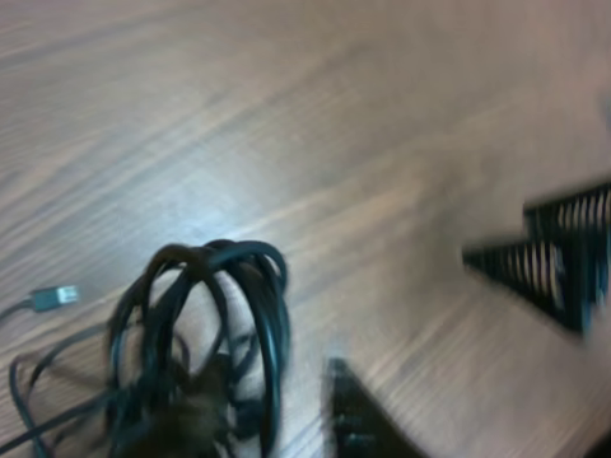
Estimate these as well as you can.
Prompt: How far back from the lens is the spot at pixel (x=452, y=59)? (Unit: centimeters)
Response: 47.7 centimeters

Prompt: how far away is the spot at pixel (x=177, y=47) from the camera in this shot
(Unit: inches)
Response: 14.6 inches

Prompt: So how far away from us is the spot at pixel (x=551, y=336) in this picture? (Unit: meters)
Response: 0.455 meters

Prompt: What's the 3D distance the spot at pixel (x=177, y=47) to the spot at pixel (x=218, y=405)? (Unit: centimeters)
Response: 37.0 centimeters

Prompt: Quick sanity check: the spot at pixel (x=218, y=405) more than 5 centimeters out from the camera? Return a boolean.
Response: true

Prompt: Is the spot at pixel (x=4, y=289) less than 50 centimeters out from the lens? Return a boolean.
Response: true

